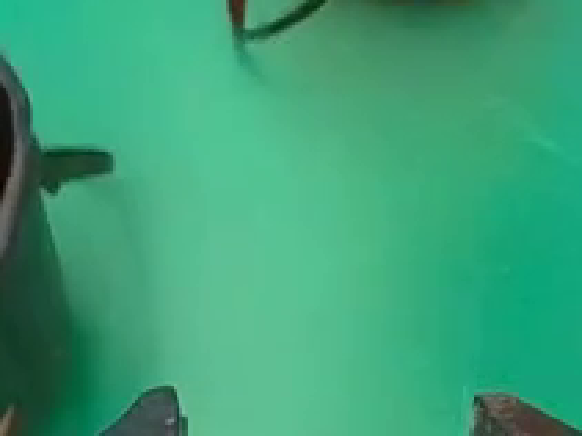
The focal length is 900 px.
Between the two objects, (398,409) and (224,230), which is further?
(224,230)

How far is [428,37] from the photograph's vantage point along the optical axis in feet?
1.54

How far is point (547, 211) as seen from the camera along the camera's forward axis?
0.41 metres

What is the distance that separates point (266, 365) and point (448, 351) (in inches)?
2.98

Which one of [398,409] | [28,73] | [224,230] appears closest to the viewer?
[398,409]

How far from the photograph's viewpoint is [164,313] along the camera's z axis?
38.5 cm

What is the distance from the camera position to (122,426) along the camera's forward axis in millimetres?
93

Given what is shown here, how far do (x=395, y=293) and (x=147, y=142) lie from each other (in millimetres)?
142

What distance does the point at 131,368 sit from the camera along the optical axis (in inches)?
14.59

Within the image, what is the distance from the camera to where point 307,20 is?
1.560 ft

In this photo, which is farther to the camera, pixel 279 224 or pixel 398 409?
pixel 279 224

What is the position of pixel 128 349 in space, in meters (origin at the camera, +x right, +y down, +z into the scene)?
(-0.070, 0.056, 0.375)

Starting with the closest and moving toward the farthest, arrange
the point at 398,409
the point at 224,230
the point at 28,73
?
the point at 398,409 < the point at 224,230 < the point at 28,73

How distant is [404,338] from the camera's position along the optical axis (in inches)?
14.87

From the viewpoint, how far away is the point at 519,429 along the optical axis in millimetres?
93

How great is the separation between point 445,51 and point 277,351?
18.5cm

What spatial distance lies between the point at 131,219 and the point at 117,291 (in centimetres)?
3.7

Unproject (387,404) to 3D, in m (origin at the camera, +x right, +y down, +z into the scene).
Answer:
(0.038, 0.076, 0.362)

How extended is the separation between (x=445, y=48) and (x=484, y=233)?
10.9 cm

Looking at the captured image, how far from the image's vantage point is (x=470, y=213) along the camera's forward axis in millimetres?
411

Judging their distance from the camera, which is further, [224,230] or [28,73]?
[28,73]

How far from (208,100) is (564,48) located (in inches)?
7.05

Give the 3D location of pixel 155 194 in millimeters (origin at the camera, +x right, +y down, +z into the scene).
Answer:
(-64, -11, 418)
